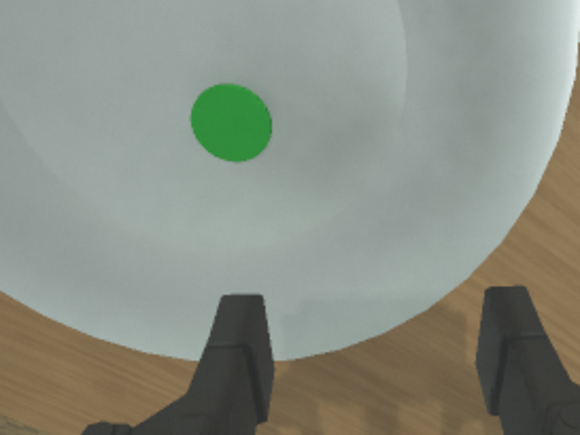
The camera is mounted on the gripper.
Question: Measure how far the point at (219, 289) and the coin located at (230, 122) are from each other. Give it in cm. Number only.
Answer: 6.5

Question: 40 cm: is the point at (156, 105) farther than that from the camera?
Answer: No.

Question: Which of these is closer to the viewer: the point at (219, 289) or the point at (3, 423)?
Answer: point at (219, 289)

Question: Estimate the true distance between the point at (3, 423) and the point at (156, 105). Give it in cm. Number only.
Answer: 149.3

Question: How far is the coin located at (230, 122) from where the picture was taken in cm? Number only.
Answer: 18.2

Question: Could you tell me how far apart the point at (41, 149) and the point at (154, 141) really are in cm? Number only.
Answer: 3.8

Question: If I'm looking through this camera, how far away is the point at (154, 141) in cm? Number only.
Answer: 19.1

